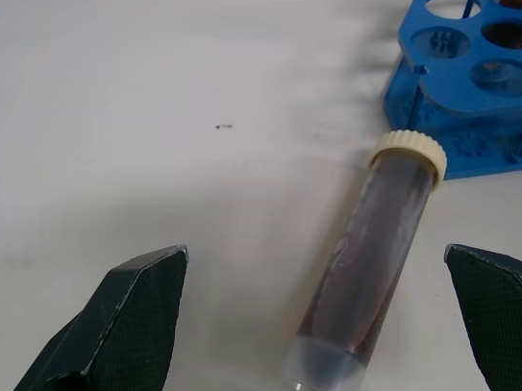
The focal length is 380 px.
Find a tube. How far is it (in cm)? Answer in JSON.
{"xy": [332, 348], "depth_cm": 12.5}
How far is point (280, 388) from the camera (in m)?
0.135
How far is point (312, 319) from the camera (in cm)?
13.3
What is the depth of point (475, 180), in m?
0.187
